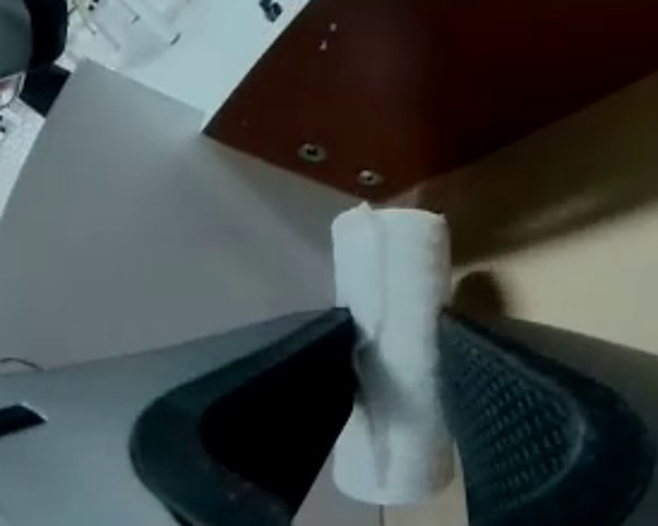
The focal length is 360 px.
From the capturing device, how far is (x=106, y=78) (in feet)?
0.413

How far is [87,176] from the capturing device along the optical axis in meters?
0.122

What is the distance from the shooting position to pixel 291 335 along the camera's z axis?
0.100 m

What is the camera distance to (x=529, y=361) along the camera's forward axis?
75 millimetres

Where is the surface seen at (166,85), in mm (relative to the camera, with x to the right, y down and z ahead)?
(-665, -643, 1291)

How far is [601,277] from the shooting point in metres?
0.097

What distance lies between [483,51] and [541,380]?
0.277 ft

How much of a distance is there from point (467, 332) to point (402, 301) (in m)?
0.021

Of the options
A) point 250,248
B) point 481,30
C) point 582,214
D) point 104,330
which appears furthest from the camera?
point 250,248

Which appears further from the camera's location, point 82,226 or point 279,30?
point 82,226

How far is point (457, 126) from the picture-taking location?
0.119 m

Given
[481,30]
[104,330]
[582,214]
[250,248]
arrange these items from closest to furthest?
[481,30], [582,214], [104,330], [250,248]

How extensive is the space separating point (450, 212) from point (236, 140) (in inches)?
3.75

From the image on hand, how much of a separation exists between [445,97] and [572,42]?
44 mm

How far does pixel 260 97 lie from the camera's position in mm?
117

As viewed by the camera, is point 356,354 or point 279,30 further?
point 356,354

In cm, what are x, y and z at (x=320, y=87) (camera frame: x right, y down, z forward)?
(-0.4, -5.5, 10.8)

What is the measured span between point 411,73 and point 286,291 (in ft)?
0.340

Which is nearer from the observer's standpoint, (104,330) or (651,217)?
(651,217)

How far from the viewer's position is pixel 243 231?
0.508ft

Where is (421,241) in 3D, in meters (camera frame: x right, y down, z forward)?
(0.027, -0.006, 0.109)

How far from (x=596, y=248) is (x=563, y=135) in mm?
43

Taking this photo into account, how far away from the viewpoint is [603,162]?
0.314 ft
